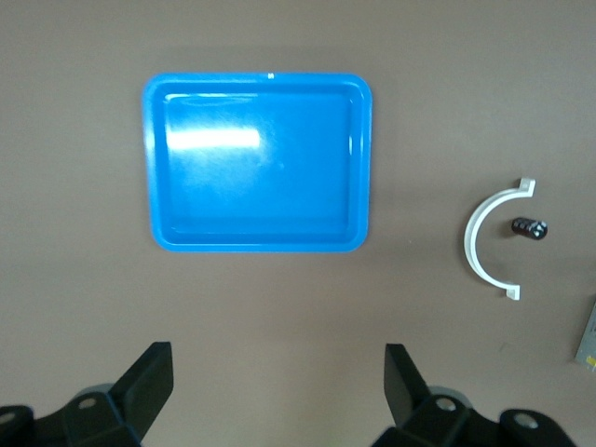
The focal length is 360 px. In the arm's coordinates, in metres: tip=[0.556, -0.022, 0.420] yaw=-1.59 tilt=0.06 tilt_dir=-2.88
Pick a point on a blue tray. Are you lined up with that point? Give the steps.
Blue tray: pixel (259, 155)
Where the gripper would land: (290, 227)
Gap right in the picture ≈ -0.046 m
Gap up in the picture ≈ 0.116 m
Picture right, in the arm's axes = (cos(yaw), sin(yaw)) = (cos(-1.59), sin(-1.59)) = (-0.019, -1.000)
Picture up, in the arm's axes = (-sin(yaw), cos(yaw)) = (1.000, -0.019)
Move = gap right × picture right + gap up × picture up = -0.046 × (-0.019, -1.000) + 0.116 × (1.000, -0.019) = (0.117, 0.044) m
New position = tip + move = (0.556, -0.022) + (0.117, 0.044) = (0.673, 0.022) m
Length of the move = √(0.117² + 0.044²) = 0.125 m
Lined up (within 0.02 m)? 0.125 ≥ 0.02, so no
